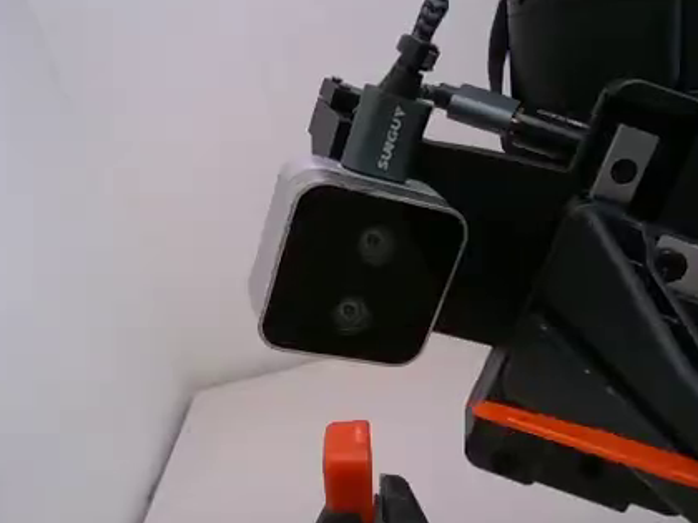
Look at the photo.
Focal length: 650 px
Checking the point at 555,77 against the point at 314,173, the one with less depth is the point at 314,173.
The distance between the lens and the point at 188,98 is 89.2cm.
Seen from the camera, the point at 398,22 lies further off than the point at 403,234 by about 71.0cm.
From the look of it, the point at 125,460 is 77.3cm from the camera.
In camera coordinates, the point at 137,17 has a depth of 85.9cm.
A string stretched from the point at 398,22 to the point at 403,234 would measure 77.6cm.
